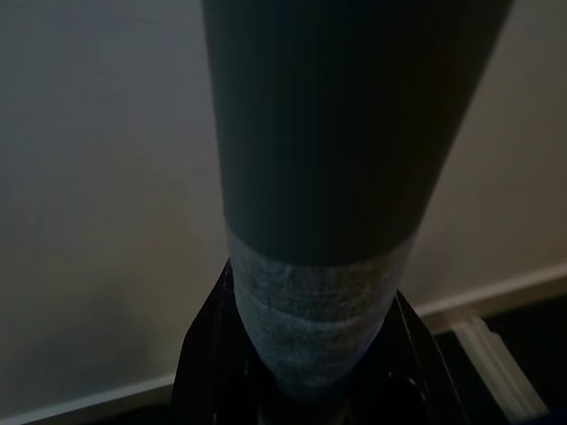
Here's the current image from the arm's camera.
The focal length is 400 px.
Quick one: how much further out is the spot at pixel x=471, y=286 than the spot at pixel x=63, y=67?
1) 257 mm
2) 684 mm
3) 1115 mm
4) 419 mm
4
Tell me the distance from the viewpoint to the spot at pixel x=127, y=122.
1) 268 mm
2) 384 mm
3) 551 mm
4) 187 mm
2
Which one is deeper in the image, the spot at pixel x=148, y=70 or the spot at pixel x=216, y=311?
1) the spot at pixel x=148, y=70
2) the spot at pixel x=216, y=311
1
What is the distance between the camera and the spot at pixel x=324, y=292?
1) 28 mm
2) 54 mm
2
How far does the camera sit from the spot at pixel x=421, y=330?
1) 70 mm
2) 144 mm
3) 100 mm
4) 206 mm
1
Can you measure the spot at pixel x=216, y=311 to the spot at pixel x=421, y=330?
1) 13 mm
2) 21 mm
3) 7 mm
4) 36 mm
4
